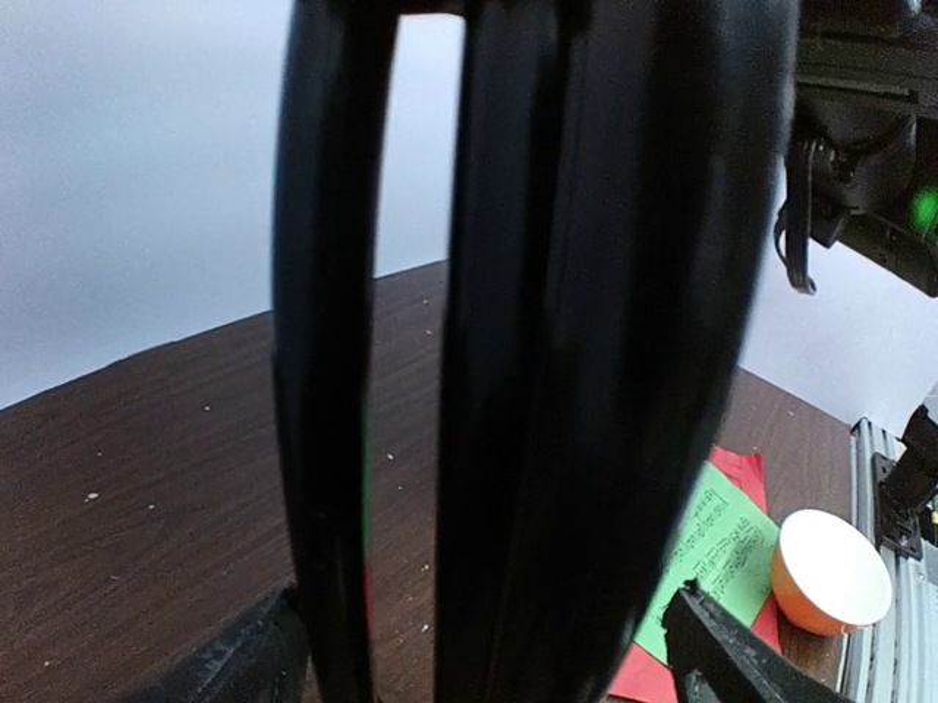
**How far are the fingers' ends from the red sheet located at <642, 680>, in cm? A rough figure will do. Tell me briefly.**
Something like 24 centimeters.

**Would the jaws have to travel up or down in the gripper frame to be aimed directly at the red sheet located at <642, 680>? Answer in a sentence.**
Go down.

